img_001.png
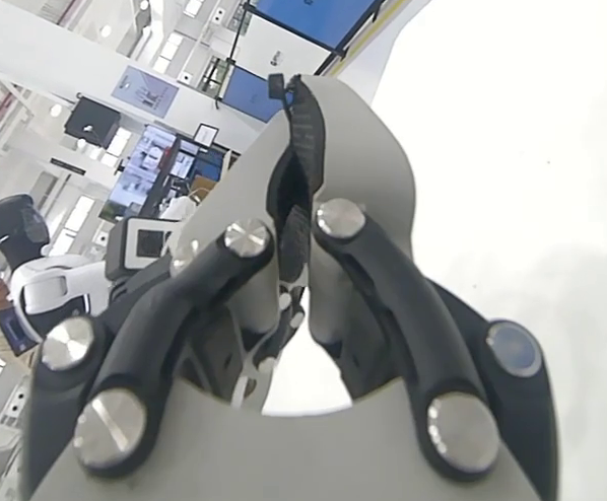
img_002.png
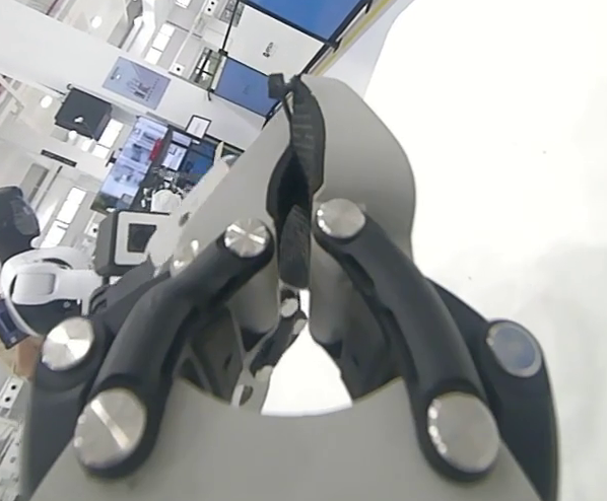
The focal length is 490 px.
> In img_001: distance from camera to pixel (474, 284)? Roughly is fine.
0.3 m
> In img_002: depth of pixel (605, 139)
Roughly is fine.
0.2 m
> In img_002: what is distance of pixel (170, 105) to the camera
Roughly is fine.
5.1 m
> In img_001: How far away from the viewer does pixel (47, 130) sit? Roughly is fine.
6.5 m
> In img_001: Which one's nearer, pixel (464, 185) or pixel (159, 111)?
Pixel (464, 185)
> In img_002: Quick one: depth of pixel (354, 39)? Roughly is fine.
3.4 m
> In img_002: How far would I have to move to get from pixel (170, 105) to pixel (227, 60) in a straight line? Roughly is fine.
0.9 m
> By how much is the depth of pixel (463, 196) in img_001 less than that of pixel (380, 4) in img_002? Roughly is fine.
2.7 m
